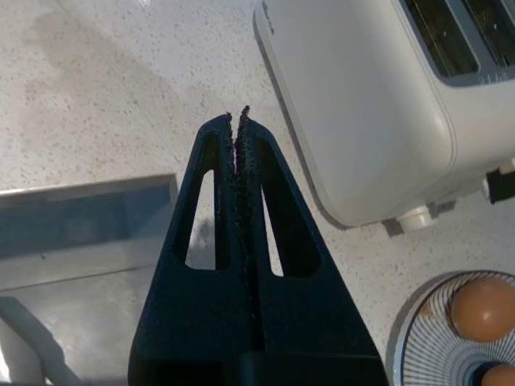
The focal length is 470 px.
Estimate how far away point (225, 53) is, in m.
0.442
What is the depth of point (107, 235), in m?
1.192
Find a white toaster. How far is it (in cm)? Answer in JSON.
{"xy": [432, 91], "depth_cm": 26.4}
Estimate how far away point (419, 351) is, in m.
0.372
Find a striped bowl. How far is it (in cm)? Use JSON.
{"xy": [441, 364], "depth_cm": 37.3}
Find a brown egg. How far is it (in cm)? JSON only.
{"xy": [486, 301], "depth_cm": 36.0}
